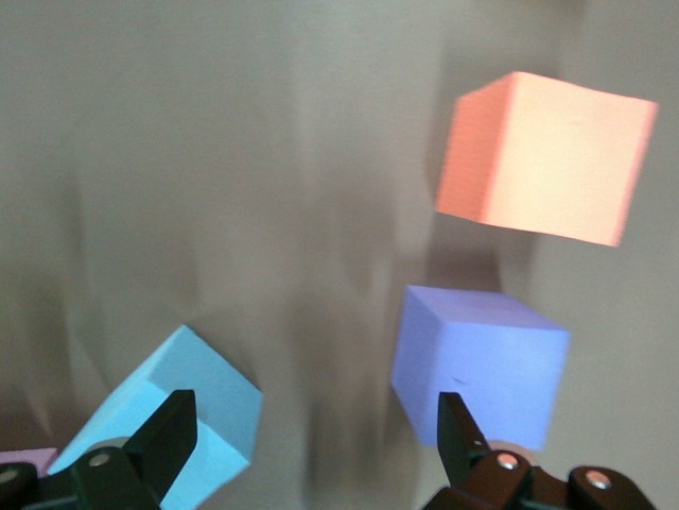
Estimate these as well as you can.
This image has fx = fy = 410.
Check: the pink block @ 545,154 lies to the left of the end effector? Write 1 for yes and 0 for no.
0
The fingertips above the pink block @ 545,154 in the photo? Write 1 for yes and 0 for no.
0
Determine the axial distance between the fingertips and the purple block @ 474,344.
approximately 1.5 cm
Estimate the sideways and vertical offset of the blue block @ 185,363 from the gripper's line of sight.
left by 6.3 cm, up by 1.1 cm
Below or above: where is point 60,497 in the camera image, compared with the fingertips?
below
